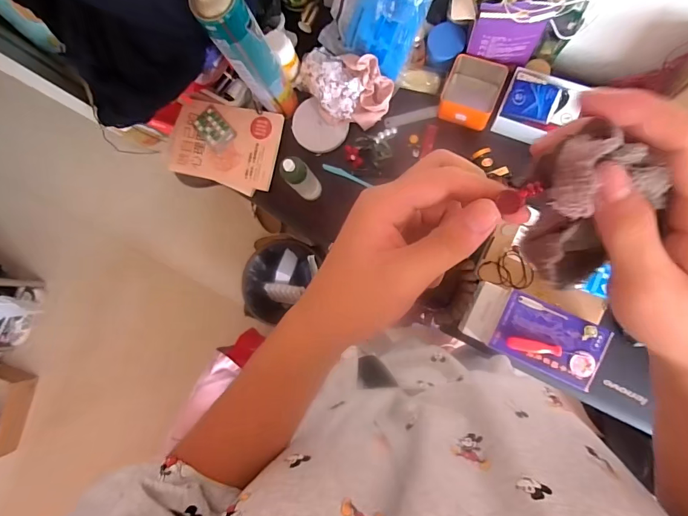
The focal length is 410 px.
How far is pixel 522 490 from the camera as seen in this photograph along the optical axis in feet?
0.821

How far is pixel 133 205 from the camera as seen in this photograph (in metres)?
1.867

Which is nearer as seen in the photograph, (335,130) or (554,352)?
(554,352)

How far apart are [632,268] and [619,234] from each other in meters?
0.017

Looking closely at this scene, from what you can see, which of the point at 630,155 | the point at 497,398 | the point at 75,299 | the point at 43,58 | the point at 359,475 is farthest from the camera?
the point at 75,299

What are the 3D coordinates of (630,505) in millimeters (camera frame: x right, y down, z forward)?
(170, 147, 242)

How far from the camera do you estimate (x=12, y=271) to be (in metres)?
1.728

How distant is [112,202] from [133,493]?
73.87 inches

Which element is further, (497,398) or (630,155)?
(497,398)

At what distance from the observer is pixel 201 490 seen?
290 millimetres

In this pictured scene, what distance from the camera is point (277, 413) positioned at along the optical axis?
0.950ft

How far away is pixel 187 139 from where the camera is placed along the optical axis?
80.0 cm

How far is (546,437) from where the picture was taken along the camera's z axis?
0.986ft

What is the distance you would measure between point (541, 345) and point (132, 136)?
171.6 cm

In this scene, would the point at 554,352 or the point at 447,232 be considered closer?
the point at 447,232

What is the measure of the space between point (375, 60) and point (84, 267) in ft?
5.510

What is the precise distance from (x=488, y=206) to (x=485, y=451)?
0.633 ft

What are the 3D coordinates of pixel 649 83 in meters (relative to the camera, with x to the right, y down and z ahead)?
(0.486, -0.279, 0.650)

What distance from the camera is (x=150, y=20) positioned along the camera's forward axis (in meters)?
0.603

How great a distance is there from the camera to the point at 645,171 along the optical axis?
0.175 m

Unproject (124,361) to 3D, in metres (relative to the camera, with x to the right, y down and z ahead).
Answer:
(-1.063, 0.502, 1.977)

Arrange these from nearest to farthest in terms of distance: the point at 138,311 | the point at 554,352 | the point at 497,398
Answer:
the point at 497,398
the point at 554,352
the point at 138,311

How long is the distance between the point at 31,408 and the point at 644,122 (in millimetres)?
2165
